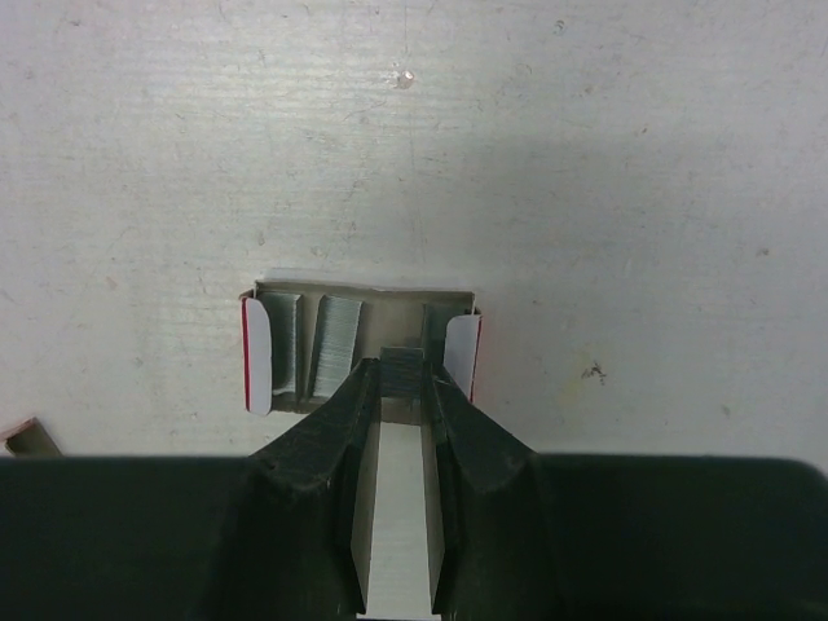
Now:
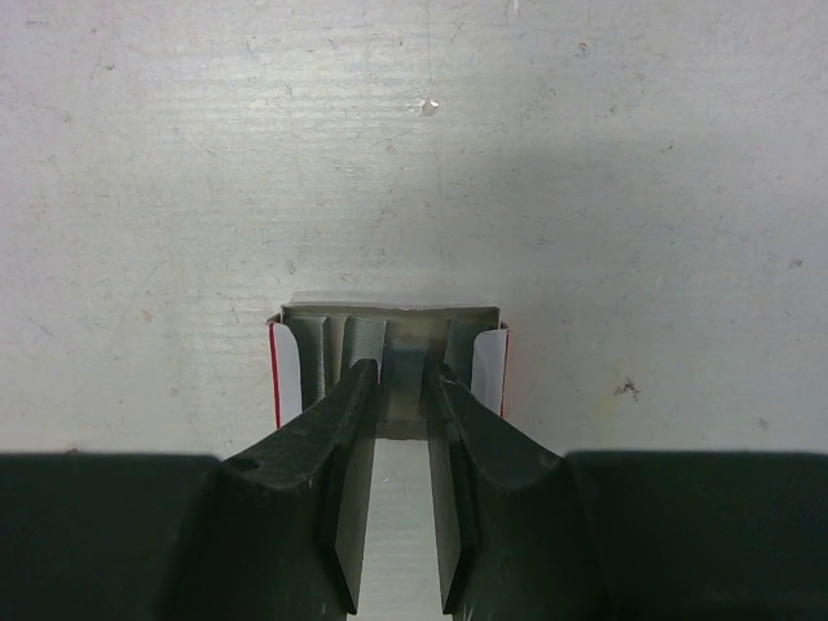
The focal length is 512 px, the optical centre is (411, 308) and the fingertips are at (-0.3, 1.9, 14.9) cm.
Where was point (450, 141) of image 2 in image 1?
[425, 115]
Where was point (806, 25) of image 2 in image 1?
[781, 12]
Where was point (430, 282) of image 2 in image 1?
[400, 258]
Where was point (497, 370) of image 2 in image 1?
[469, 355]
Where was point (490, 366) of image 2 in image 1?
[462, 350]
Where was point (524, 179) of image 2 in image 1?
[498, 156]
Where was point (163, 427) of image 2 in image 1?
[127, 398]
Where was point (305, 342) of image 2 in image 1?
[278, 319]
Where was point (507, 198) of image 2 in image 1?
[481, 176]
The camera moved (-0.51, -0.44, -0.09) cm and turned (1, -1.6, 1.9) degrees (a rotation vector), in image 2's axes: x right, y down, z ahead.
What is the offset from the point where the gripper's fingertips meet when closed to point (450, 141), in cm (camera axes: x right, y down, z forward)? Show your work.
Match in image 1: (425, 115)
Lens distortion: small
With the camera's turn undone = (425, 115) rotated by (-1, 1.6, -1.9) degrees = (433, 124)
Shift in x = 433 - 450 = -17 px
Pixels from centre = 433 - 411 = 22 px
Depth = (focal length * move right - pixels from centre * move ahead) / shift = (512 * (-0.51) - 22 * (-0.09)) / (-17) = (-261.12 - (-1.98)) / (-17) = -259.14 / (-17) = 15.2 cm
Right of the camera = (x - centre x) * depth / focal length = (450 - 411) * 15.2 / 512 = 1.2 cm
Down from the camera = (y - centre y) * depth / focal length = (141 - 308) * 15.2 / 512 = -5.0 cm
Offset = (right, down, depth) - fingertips = (1.2, -5.0, 15.2) - (-0.3, 1.9, 14.9) = (1.5, -6.9, 0.3) cm
Is that point where the fingertips would close? no
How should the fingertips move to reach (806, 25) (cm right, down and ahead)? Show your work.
Match in image 1: (781, 12)
Lens distortion: small
With the camera's turn undone = (781, 12) rotated by (-1, 1.6, -1.9) degrees = (789, 5)
Shift in y = 5 - 25 = -20 px
Pixels from centre = 5 - 308 = -303 px
Depth = (focal length * move down - pixels from centre * move ahead) / shift = (512 * (-0.44) - (-303) * (-0.09)) / (-20) = (-225.28 - 27.27) / (-20) = -252.55 / (-20) = 12.6 cm
Right of the camera ~ 9.9 cm
Down from the camera ~ -7.1 cm
Offset = (right, down, depth) - fingertips = (9.9, -7.1, 12.6) - (-0.3, 1.9, 14.9) = (10.2, -9.0, -2.3) cm
Is that point where the fingertips would close? no
